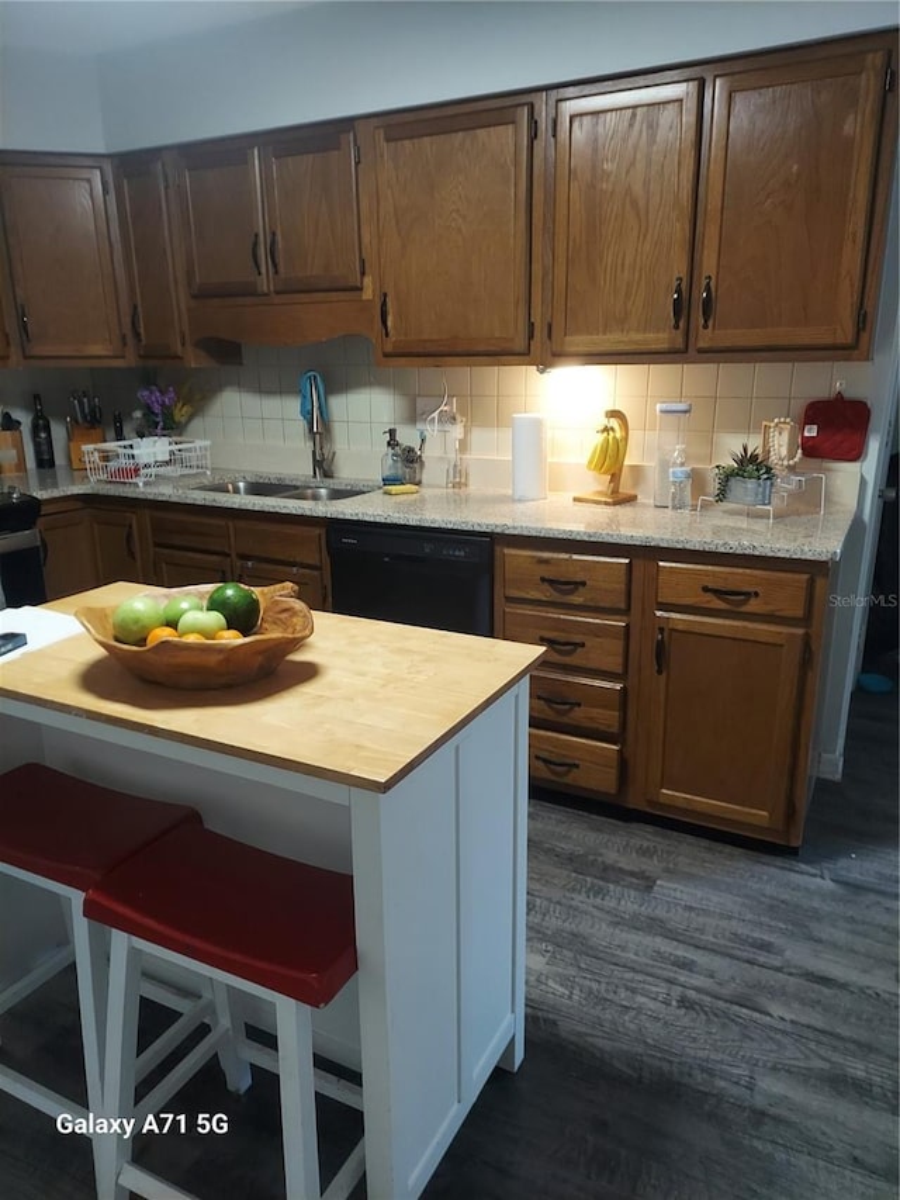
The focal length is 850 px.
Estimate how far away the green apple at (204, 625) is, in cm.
137.5
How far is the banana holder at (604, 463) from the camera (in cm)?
286.5
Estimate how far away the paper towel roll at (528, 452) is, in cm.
296.3
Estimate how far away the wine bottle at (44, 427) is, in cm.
390.0
